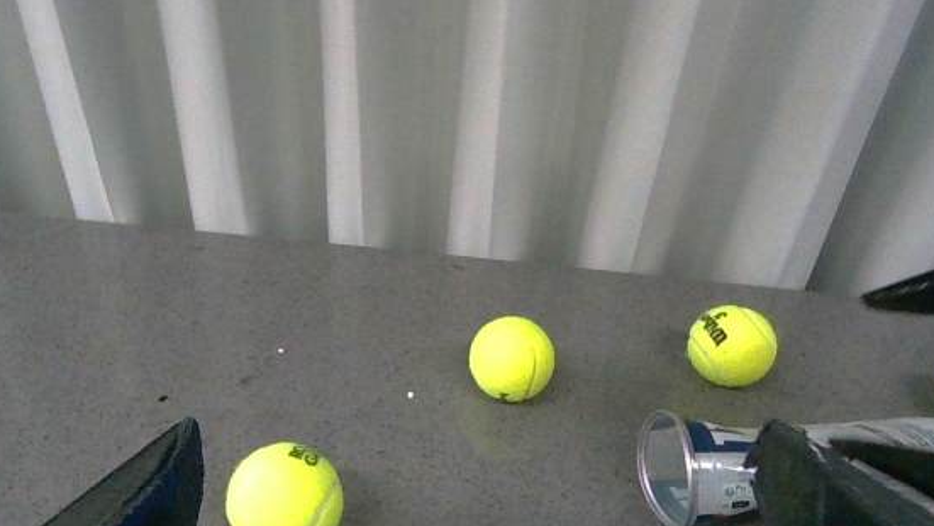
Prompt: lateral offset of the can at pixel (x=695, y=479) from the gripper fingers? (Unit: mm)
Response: Right: 166mm.

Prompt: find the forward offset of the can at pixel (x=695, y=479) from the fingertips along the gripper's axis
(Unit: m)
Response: About 0.227m.

